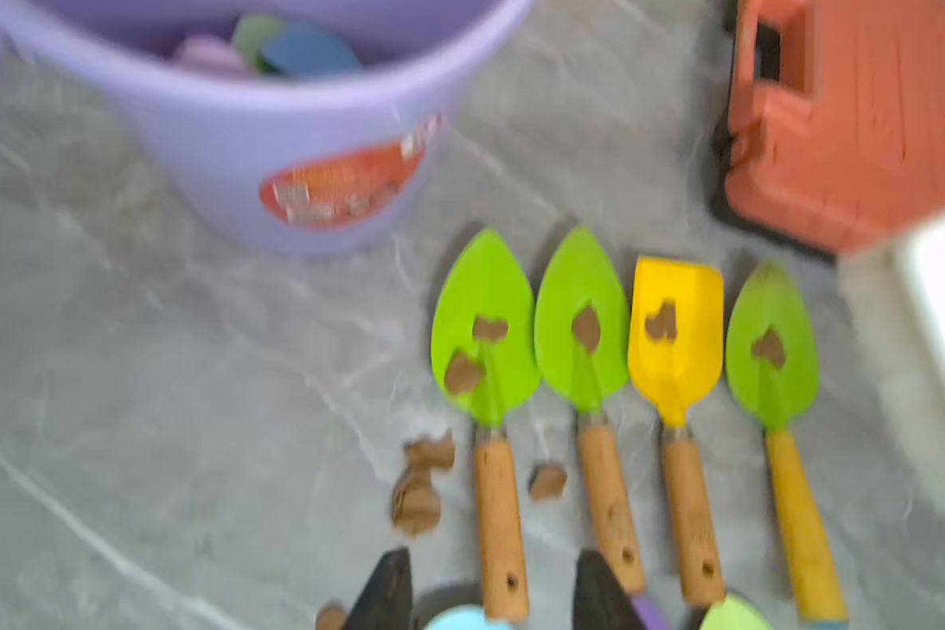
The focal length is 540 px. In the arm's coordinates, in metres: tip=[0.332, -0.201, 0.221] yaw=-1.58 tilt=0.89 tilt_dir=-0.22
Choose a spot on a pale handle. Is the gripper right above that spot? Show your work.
Pale handle: pixel (809, 559)
Where the gripper would land: (390, 542)
Error right in the image ≈ 0.233 m
Error up in the image ≈ -0.009 m
Image right, in the arm's axes = (cos(yaw), sin(yaw)) = (cos(-1.58), sin(-1.58)) = (-0.009, -1.000)
Image up, in the arm's axes = (-sin(yaw), cos(yaw)) = (1.000, -0.009)
Move = error right · image right + error up · image up = 0.233 · (-0.009, -1.000) + (-0.009) · (1.000, -0.009) = (-0.011, -0.233) m
New position = tip + move = (0.332, -0.201) + (-0.011, -0.233) = (0.321, -0.434) m
Length of the move = √((-0.011)² + (-0.233)²) = 0.233 m
Lined up (within 0.02 m)? 0.233 ≥ 0.02, so no
